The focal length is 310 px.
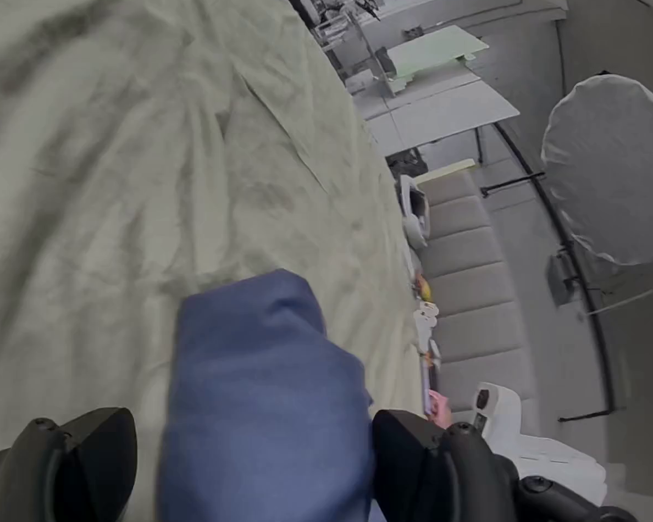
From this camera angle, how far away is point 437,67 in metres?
3.66

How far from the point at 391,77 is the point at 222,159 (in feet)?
13.35

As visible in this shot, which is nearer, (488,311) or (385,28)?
(488,311)

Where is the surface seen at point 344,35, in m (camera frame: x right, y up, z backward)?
(0.459, 3.403, -4.016)

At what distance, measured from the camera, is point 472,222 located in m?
1.16

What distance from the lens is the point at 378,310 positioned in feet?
1.46

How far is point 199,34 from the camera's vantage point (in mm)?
183

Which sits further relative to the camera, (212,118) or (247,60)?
(247,60)

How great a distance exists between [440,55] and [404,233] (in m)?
3.69

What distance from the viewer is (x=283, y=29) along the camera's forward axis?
44.1 centimetres

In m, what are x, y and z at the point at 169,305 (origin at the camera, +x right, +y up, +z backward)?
(-0.061, -0.017, -0.111)

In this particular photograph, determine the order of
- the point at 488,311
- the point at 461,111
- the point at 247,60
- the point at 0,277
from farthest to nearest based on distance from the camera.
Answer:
the point at 461,111 > the point at 488,311 > the point at 247,60 > the point at 0,277

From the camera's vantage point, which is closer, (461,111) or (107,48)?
(107,48)

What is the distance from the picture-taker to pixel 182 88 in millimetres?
148

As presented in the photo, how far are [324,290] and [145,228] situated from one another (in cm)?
17.6

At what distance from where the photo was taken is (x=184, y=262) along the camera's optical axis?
4.86 inches

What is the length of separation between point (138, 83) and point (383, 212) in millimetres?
670

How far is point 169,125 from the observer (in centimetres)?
13.1

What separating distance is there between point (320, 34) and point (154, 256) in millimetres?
5199

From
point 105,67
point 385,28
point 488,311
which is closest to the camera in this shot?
point 105,67

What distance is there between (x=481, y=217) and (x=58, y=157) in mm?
1297

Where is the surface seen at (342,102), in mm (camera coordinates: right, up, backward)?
(55, 393, -723)

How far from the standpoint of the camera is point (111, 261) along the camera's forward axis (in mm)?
89
